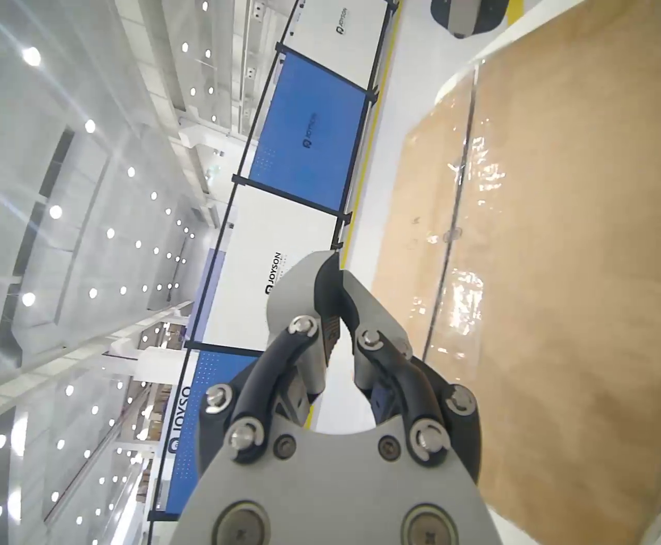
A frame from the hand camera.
The z-distance from the camera to the box at 544,232 is 0.4 ft.
As for the spot at 605,235 and the spot at 258,277, the farther away is the spot at 258,277.
The actual distance between the box at 544,232 and the spot at 414,51 is close to 9.4 ft.
